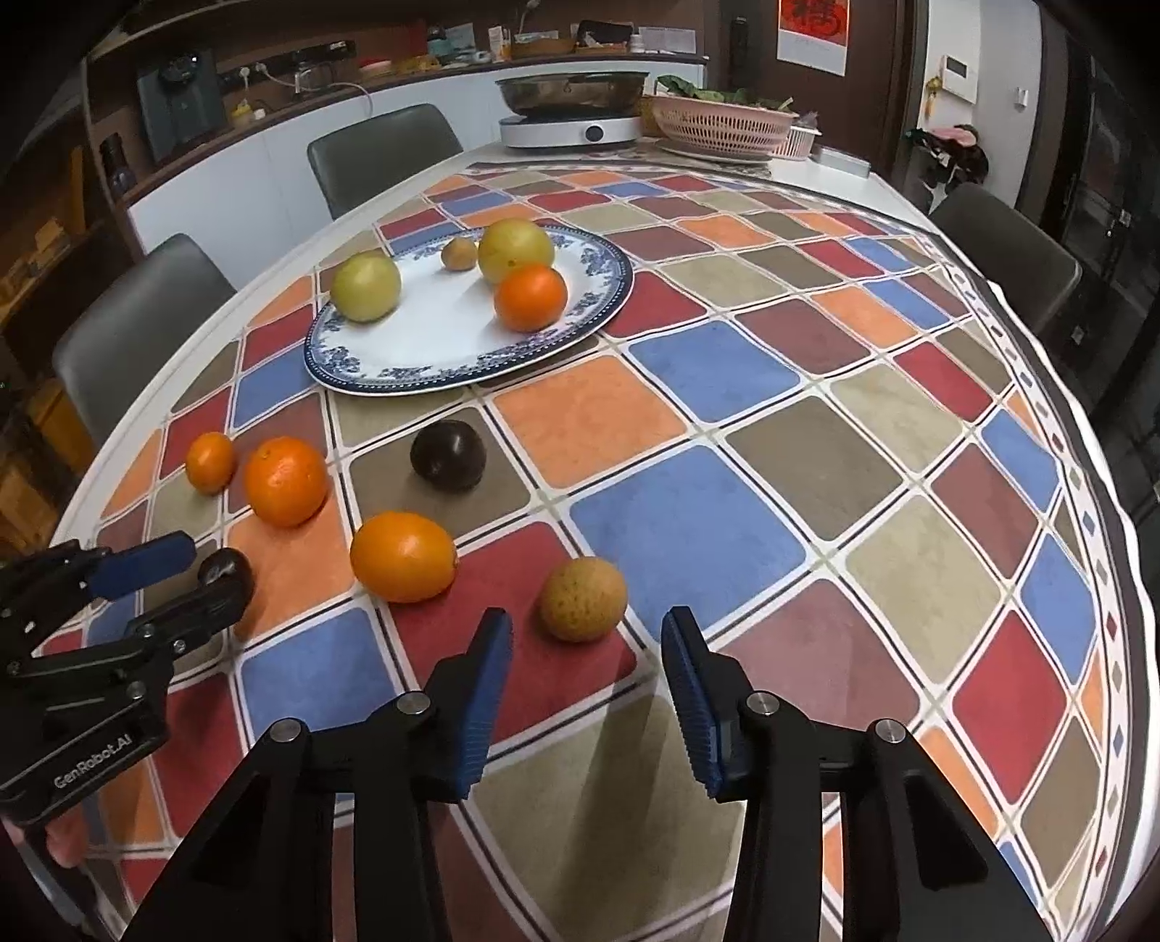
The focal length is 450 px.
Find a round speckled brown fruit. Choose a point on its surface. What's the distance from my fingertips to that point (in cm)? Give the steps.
Where the fingertips would meet: at (590, 622), depth: about 12.9 cm
Round speckled brown fruit: at (581, 599), depth: about 12.8 cm
Ahead = object depth - fingertip depth = 12.8 - 12.9 = -0.1 cm
Right of the fingertips: about -0.2 cm
Down from the fingertips: about -0.7 cm
Distance = sqrt(ahead^2 + right^2 + down^2) = sqrt((-0.1)^2 + (-0.2)^2 + (-0.7)^2) = 0.7 cm
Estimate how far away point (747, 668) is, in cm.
13.1
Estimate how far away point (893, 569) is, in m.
0.147
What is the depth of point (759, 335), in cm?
23.3
